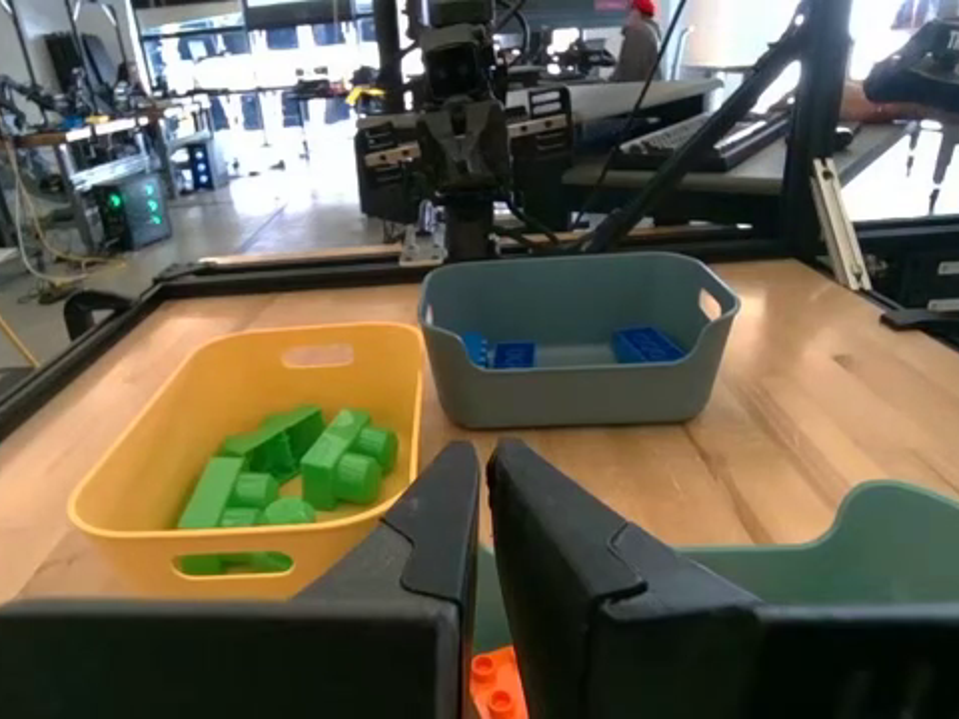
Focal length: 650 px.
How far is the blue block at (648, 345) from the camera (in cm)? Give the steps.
Actual size ~ 4.5 cm
Edges: (614, 345), (674, 345)
Size in the image = 674 - 614 = 60 px
Distance = focal length * actual size / size in the image = 650 * 4.5 / 60 = 48.8 cm
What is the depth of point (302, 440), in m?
0.405
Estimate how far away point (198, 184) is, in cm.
543.9
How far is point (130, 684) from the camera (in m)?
0.036
